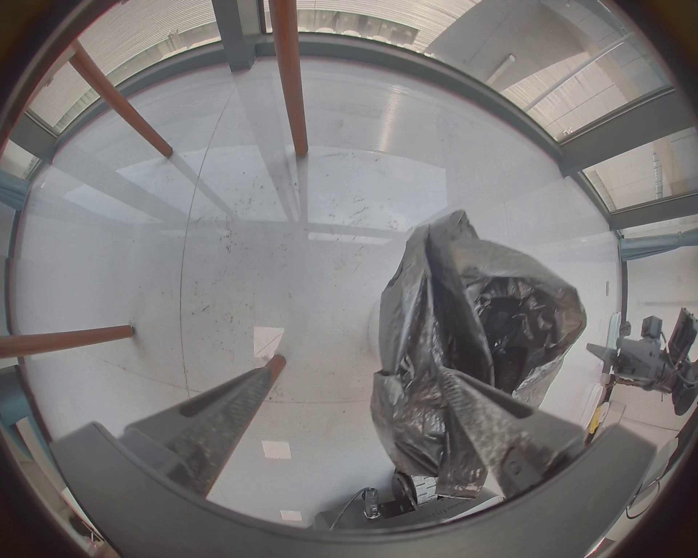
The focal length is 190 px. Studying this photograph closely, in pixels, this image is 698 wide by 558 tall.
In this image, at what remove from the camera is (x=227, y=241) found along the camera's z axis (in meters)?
0.32

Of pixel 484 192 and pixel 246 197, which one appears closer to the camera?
pixel 246 197

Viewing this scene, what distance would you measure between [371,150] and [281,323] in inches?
16.95

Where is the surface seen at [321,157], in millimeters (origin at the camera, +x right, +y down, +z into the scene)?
(-59, -267, 369)

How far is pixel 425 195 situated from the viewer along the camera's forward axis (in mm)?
413

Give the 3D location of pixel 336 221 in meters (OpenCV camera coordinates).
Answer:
(-0.023, -0.115, 0.366)

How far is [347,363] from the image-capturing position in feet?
1.16

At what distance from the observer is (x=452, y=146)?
440 mm

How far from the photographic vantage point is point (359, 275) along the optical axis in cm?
36.6

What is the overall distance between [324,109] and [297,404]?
686mm

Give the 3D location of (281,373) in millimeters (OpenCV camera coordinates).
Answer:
(-129, 182, 330)

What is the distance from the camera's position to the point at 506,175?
1.553 feet

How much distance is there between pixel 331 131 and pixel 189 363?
0.60 m

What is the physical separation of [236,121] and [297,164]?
0.720 ft

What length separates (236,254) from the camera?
1.068 feet

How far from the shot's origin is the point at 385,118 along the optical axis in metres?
0.41

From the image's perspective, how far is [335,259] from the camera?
1.177 ft

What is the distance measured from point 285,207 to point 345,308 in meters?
0.23

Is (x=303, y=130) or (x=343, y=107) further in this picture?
(x=343, y=107)

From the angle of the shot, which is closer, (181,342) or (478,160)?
(181,342)

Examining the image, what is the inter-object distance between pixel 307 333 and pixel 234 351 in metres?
0.15
